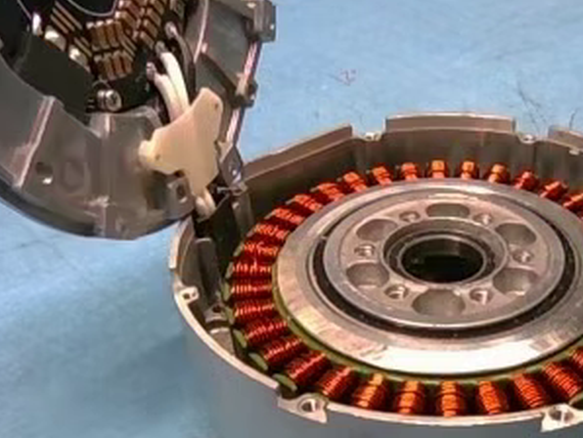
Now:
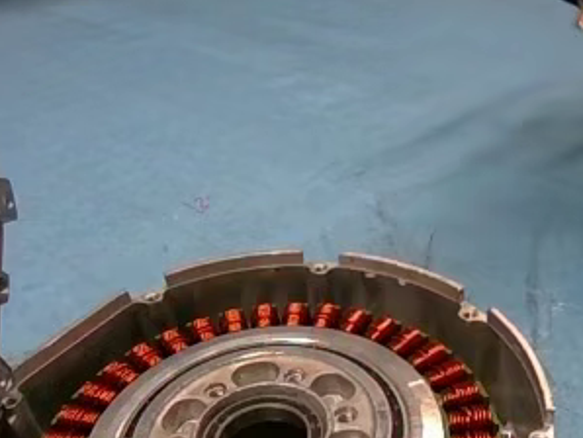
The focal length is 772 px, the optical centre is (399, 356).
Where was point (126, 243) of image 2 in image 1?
[278, 108]
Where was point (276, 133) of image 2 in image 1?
[416, 18]
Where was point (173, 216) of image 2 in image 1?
[320, 86]
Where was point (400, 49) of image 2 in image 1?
out of view
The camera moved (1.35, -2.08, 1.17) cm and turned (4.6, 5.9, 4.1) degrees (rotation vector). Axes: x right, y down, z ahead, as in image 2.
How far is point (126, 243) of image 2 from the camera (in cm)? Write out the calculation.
In image 1: (278, 108)
Lens distortion: small
Corrected for the turn = (278, 108) rotated by (-4.6, -5.9, -4.1) degrees = (183, 182)
Parallax in y = 182 - 243 = -61 px
Pixels from centre = 182 - 356 = -174 px
Depth = (focal length * move down - pixels from centre * move ahead) / parallax = (772 * (-2.08) - (-174) * 1.17) / (-61) = (-1605.76 - (-203.58)) / (-61) = -1402.18 / (-61) = 23.0 cm
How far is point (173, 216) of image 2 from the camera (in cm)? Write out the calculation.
In image 1: (320, 86)
Lens distortion: small
Corrected for the turn = (320, 86) rotated by (-4.6, -5.9, -4.1) degrees = (225, 159)
Parallax in y = 159 - 216 = -57 px
Pixels from centre = 159 - 356 = -197 px
Depth = (focal length * move down - pixels from centre * move ahead) / parallax = (772 * (-2.08) - (-197) * 1.17) / (-57) = (-1605.76 - (-230.49)) / (-57) = -1375.27 / (-57) = 24.1 cm
